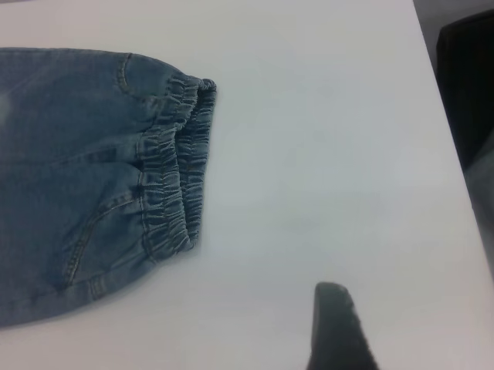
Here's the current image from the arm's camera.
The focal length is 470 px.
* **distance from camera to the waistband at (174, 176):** 482 mm
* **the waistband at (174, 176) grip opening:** 66 mm
